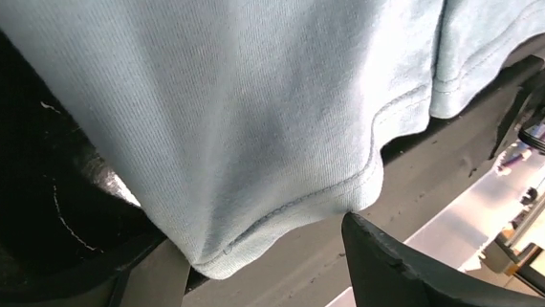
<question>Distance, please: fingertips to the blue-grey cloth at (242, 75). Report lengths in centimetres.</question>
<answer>6.9</answer>
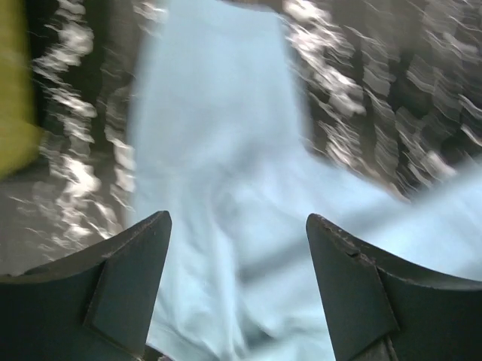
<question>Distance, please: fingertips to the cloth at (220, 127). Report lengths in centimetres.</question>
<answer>18.9</answer>
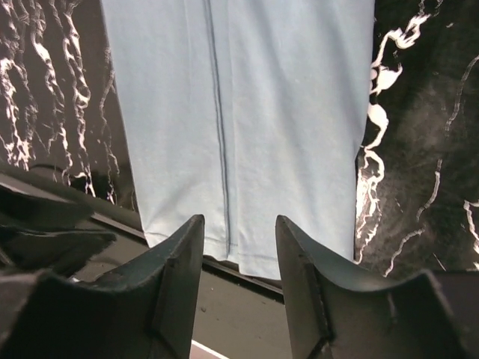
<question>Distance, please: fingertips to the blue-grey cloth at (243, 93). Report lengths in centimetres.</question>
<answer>15.8</answer>
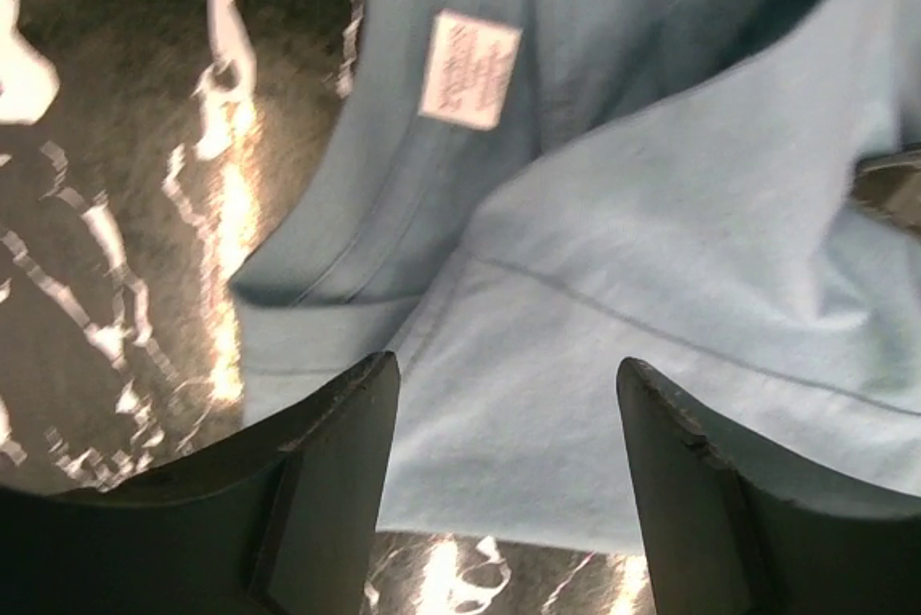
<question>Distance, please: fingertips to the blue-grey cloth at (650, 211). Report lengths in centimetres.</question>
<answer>6.6</answer>
